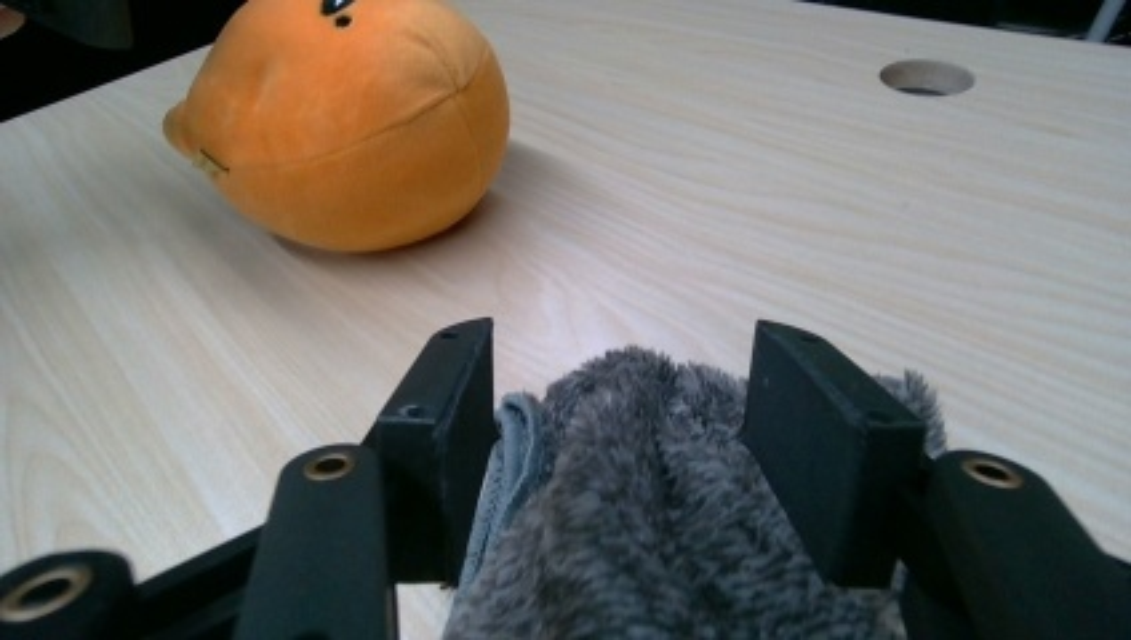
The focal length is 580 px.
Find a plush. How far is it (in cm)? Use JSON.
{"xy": [340, 121], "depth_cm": 21.5}
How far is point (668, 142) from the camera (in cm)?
31.9
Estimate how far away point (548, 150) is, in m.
0.329
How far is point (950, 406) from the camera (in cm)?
18.4
